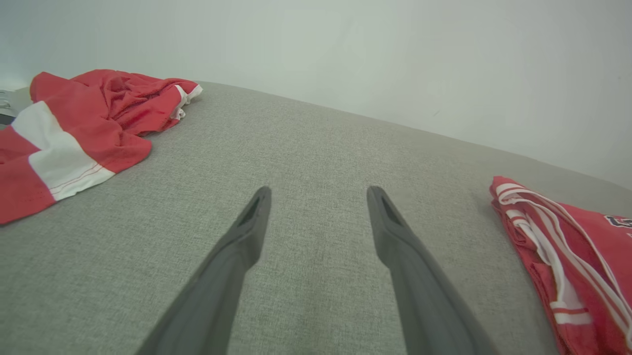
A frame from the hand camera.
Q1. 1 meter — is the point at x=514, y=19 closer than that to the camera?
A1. Yes.

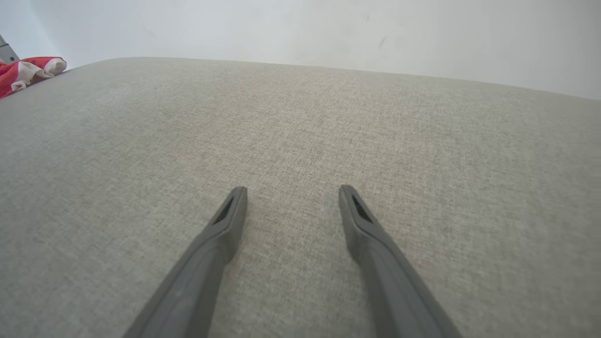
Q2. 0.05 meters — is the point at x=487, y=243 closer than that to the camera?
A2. No.

